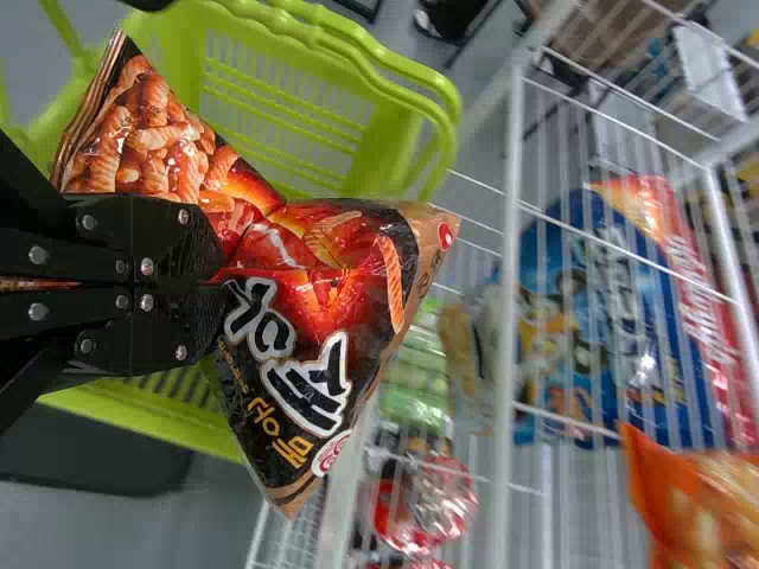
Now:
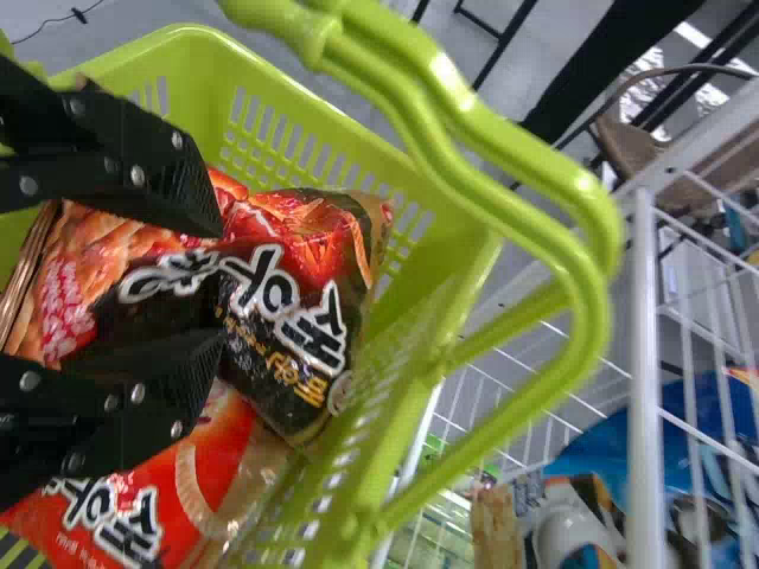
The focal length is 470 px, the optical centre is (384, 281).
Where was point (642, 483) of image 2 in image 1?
[507, 245]
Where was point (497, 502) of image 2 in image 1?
[454, 312]
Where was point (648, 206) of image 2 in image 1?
[519, 78]
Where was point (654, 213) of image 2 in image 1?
[523, 82]
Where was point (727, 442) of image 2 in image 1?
[585, 232]
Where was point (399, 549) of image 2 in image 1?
[392, 374]
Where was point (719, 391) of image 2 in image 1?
[582, 202]
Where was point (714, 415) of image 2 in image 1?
[579, 217]
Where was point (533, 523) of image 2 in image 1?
[475, 315]
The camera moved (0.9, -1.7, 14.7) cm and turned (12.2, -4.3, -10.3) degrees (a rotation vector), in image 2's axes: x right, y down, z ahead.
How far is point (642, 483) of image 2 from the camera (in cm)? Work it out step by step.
Same point in image 1: (507, 245)
Lens distortion: small
Without the rotation = (507, 245) rotated by (-12.2, 4.3, 10.3) degrees = (543, 372)
Parallax in y = 372 - 483 = -111 px
Pixels from centre = 372 - 281 = 91 px
Depth = (focal length · move down - pixels from centre · move ahead) / parallax = (470 · (-1.7) - 91 · 14.7) / (-111) = (-799 - 1337.7) / (-111) = -2136.7 / (-111) = 19.2 cm
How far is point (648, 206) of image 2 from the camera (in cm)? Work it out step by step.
Same point in image 1: (519, 78)
Lens distortion: small
Without the rotation = (519, 78) rotated by (-12.2, 4.3, 10.3) degrees = (573, 213)
Parallax in x = 573 - 648 = -75 px
Pixels from centre = 573 - 384 = 189 px
Depth = (focal length · move right - pixels from centre · move ahead) / parallax = (470 · 0.9 - 189 · 14.7) / (-75) = (423 - 2778.3) / (-75) = -2355.3 / (-75) = 31.4 cm
